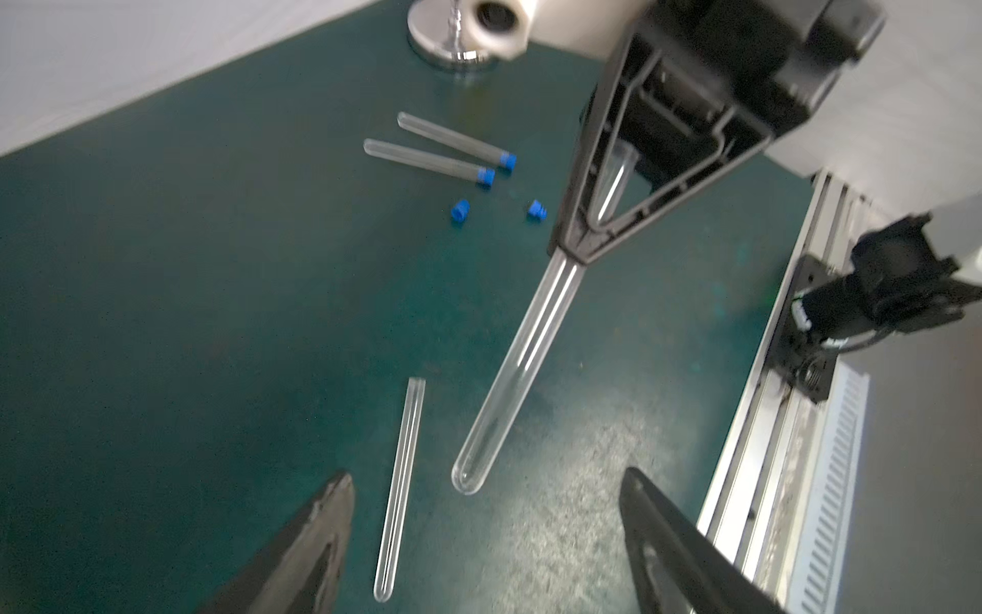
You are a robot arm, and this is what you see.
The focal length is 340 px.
The left/right displacement of the test tube at (x=383, y=150) relative to the tool tip is 126 millimetres to the left.
To be level with the blue stopper at (x=458, y=214), the gripper must still advance 334 millimetres.
To be level with the test tube at (x=383, y=150), the gripper must still advance 399 millimetres.
To point right at the test tube at (x=383, y=150), the image-frame shift for the gripper is up.
